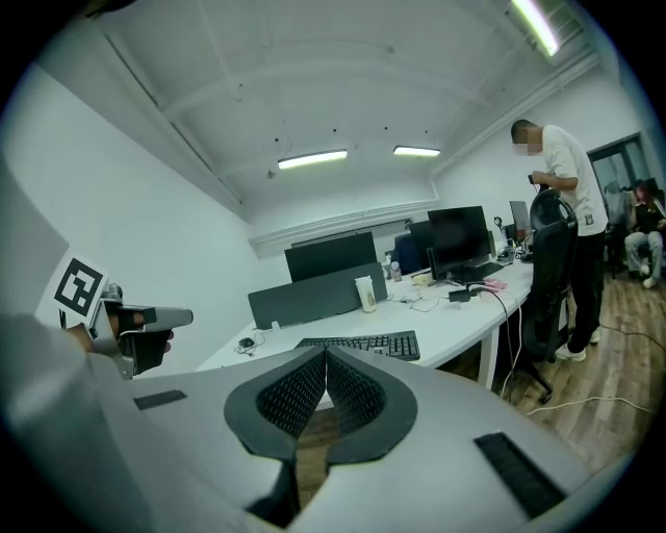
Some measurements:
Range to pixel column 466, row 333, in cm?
roughly 37.6 cm
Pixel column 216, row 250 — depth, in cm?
roughly 192.8 cm
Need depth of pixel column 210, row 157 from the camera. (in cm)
roughly 216.0 cm
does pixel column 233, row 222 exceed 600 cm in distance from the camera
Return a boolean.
false
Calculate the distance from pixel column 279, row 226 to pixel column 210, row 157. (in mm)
roughly 2014 mm
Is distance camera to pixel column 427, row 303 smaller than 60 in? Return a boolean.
true
